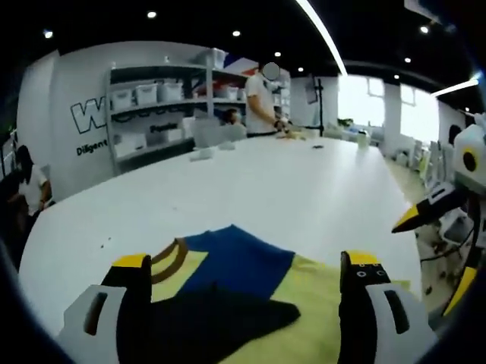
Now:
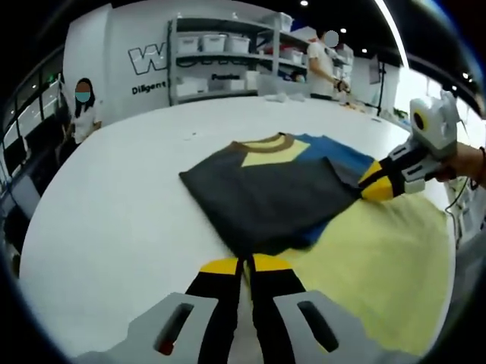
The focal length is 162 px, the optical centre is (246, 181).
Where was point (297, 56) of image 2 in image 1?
[232, 92]
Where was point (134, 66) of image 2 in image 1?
[76, 124]
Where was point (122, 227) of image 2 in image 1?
out of view
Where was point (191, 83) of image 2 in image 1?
[129, 141]
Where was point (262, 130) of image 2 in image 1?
[161, 233]
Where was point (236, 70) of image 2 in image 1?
[174, 118]
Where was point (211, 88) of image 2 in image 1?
[150, 142]
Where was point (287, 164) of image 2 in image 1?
[168, 304]
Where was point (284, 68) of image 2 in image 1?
[220, 106]
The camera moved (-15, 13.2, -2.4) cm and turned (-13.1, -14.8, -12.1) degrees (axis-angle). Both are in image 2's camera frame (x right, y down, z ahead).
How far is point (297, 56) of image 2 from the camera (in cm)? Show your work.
Same point in image 1: (232, 92)
Lens distortion: too large to triangulate
Depth by eye: about 212.9 cm
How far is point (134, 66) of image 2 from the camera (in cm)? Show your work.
Same point in image 1: (76, 124)
Lens distortion: too large to triangulate
Depth by eye: about 140.7 cm
